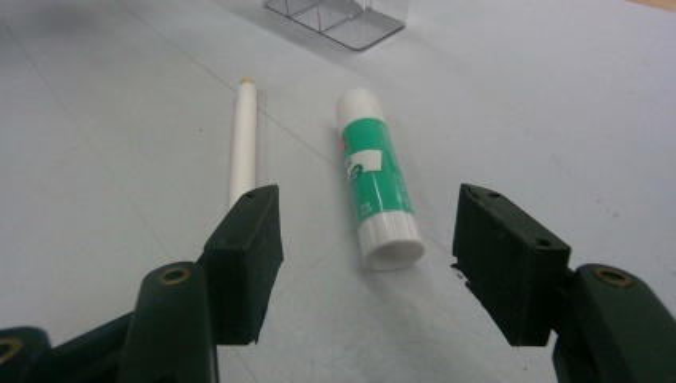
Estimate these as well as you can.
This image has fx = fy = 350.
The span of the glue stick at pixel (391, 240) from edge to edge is 2.3 cm.
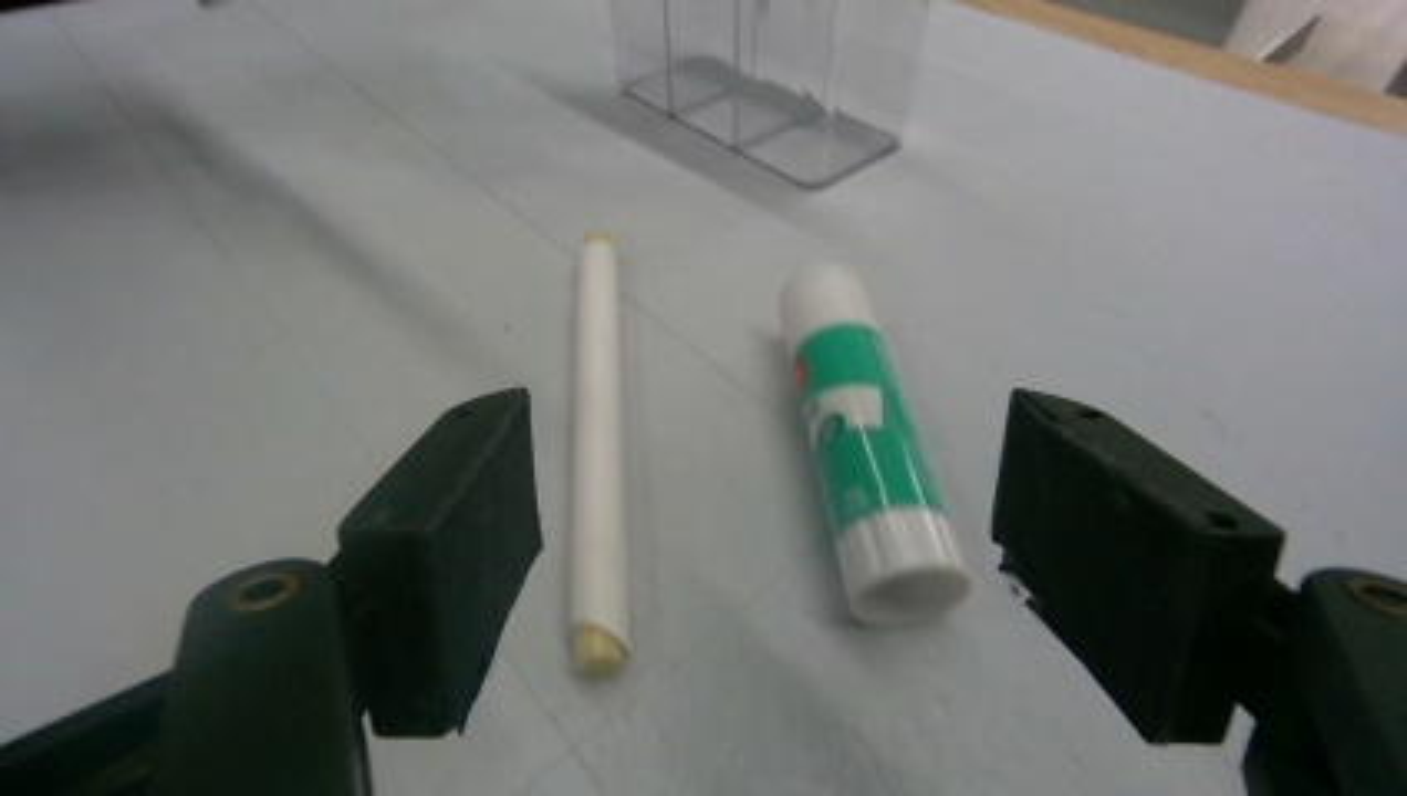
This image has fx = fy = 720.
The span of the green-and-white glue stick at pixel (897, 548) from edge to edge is 2.2 cm.
